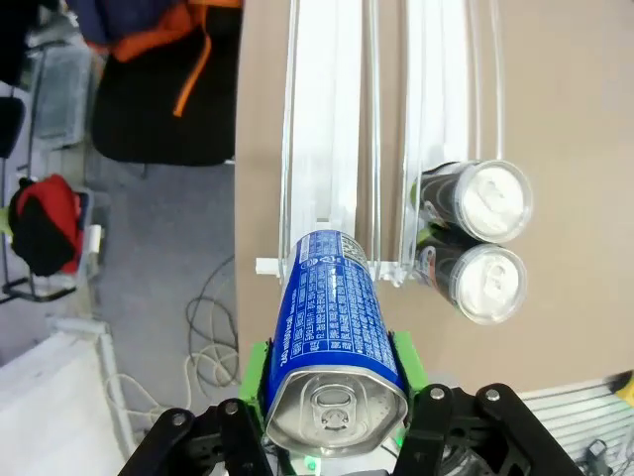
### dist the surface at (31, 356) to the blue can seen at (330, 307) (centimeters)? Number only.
164

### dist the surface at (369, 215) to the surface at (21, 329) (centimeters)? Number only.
201

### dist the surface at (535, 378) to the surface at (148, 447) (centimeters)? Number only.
48

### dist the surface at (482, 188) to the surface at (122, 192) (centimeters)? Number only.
143

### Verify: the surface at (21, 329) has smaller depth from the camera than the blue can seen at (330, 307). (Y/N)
N

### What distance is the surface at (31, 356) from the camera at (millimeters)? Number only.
1120

